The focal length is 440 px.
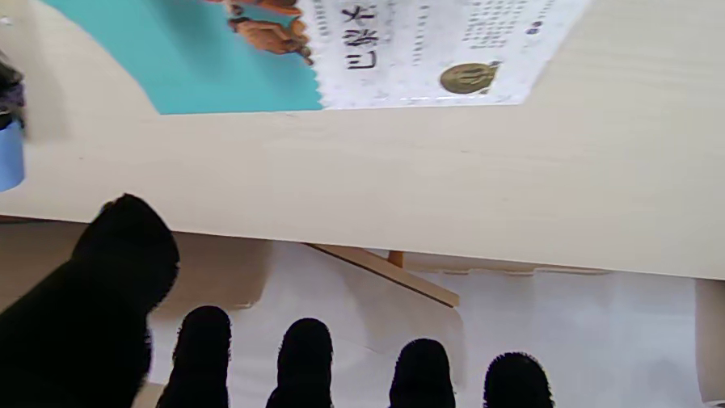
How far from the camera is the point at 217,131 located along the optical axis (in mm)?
303

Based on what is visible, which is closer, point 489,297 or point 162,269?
point 162,269

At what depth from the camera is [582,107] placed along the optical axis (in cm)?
26.3

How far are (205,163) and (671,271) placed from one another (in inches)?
19.51

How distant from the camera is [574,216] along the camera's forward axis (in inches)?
15.73

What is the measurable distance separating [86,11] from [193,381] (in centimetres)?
19.2

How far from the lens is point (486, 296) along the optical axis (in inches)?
23.14

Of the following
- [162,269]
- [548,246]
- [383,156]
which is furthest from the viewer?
[548,246]

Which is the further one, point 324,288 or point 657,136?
point 324,288

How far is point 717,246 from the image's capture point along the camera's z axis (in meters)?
0.44

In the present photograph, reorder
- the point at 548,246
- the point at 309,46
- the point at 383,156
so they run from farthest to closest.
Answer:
the point at 548,246 → the point at 383,156 → the point at 309,46

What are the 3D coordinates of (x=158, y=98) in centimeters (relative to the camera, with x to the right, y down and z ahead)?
(-13.0, -6.7, 27.0)

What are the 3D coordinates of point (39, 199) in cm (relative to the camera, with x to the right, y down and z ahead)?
(-35.8, -0.5, 44.7)

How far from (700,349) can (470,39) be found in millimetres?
542

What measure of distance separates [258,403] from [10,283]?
35.0cm

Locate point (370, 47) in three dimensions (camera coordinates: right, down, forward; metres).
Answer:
(0.003, -0.077, 0.225)

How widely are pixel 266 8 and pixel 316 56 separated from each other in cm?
3.7

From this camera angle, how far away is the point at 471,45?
223 millimetres

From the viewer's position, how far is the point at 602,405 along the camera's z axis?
531mm

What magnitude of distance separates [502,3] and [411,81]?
0.200 feet

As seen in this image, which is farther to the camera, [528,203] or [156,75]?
[528,203]

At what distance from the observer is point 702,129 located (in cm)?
27.7

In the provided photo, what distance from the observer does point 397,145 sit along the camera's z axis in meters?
0.31
